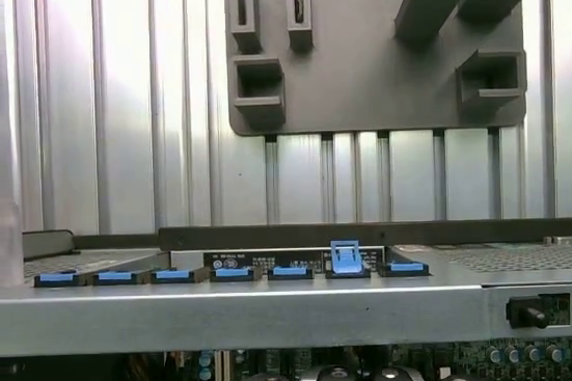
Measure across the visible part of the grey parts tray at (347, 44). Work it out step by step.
Real size ≈ 19.1 cm
Edge pixels: (227, 49), (522, 49)
Apparent size = 522 − 227 = 295 px
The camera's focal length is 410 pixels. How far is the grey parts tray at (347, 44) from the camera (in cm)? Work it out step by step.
Distance from the camera = focal length × real size ÷ apparent size = 410 × 19.1 ÷ 295 = 26.5 cm
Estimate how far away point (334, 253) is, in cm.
16.1
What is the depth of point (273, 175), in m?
0.289
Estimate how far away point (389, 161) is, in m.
0.290
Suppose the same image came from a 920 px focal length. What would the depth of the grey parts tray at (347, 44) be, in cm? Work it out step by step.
Distance from the camera = focal length × real size ÷ apparent size = 920 × 19.1 ÷ 295 = 59.6 cm
